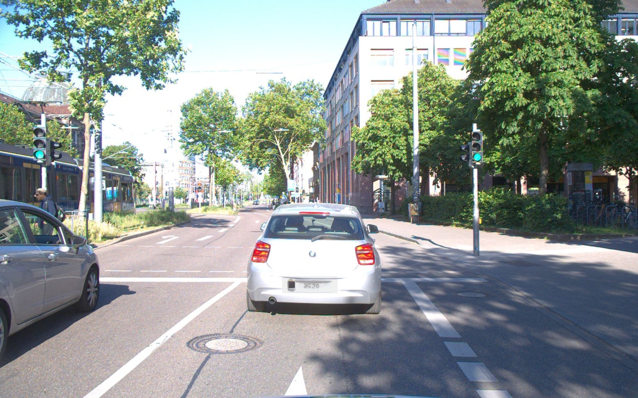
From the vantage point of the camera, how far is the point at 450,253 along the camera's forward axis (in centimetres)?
1562

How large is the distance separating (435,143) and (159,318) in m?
30.7

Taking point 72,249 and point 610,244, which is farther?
point 610,244

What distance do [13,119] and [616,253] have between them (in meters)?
67.2

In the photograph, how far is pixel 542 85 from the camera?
1960cm

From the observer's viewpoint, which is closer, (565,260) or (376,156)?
(565,260)

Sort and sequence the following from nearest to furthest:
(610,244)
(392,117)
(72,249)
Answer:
(72,249) → (610,244) → (392,117)

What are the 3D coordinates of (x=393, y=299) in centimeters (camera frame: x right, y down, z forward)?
(105, 152, 819)

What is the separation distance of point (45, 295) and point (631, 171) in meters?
55.0

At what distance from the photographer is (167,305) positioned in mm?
7448

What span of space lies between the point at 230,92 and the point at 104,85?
4416 cm

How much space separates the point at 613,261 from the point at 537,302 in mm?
5599

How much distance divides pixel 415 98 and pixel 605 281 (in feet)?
82.3

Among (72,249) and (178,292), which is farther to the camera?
(178,292)

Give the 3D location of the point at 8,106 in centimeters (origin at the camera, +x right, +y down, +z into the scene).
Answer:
(-3807, -1026, 6475)

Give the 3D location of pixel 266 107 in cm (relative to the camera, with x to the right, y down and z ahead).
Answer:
(-818, -1202, 7653)

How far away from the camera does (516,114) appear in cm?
2196

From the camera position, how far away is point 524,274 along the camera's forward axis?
1096cm

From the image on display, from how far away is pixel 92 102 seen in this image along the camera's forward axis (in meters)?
19.2

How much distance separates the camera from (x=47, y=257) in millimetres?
5588

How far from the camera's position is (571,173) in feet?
83.1

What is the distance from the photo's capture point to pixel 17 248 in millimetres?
5087

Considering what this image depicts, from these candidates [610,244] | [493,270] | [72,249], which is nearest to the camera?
[72,249]
